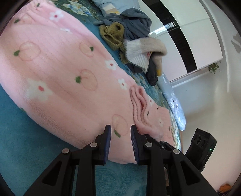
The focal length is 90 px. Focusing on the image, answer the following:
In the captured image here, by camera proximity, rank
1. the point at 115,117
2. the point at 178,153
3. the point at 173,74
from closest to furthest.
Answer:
the point at 178,153 → the point at 115,117 → the point at 173,74

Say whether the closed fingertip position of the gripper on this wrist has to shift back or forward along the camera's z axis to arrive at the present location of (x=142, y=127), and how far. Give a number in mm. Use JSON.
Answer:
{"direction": "forward", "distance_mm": 63}

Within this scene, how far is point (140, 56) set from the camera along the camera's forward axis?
0.303 m

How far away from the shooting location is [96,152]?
0.237 feet

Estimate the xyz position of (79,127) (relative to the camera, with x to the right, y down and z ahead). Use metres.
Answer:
(-0.049, 0.029, 0.102)

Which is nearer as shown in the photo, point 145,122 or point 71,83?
point 71,83

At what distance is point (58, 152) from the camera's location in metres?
0.086

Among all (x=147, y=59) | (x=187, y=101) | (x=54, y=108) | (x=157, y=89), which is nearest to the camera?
(x=54, y=108)

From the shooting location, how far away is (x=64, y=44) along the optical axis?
4.63 inches

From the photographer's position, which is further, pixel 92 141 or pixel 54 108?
pixel 92 141

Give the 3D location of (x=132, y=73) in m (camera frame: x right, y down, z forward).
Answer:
(0.054, -0.129, 0.378)

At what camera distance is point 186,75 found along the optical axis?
1.677 meters

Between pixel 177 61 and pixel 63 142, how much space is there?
2096mm

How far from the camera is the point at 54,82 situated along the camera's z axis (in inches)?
3.65

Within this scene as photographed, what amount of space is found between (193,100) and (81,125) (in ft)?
11.235

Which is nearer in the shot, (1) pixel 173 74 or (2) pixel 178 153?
(2) pixel 178 153

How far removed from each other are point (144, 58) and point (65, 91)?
31.7cm

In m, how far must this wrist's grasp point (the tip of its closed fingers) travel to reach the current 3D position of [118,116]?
0.043

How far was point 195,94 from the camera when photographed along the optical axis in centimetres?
243.8

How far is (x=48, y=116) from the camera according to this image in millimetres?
75

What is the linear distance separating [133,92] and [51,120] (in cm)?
20.4

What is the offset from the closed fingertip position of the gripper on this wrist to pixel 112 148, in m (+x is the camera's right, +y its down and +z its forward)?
(-0.011, 0.035, 0.002)

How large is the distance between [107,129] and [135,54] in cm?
27.6

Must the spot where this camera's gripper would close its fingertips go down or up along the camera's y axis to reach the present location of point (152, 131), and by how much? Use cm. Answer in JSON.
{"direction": "down", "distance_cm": 2.6}

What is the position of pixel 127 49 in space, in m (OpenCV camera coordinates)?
(0.026, -0.188, 0.283)

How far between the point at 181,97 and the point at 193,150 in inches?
133.62

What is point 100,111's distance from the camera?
0.142 metres
